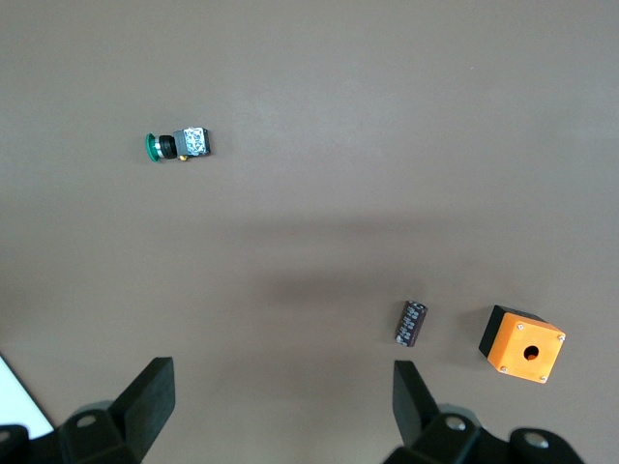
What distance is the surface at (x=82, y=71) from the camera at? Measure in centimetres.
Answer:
50.6 cm
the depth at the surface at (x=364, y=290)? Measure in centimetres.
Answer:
55.6 cm
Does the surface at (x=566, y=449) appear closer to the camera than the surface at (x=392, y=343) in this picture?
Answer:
yes
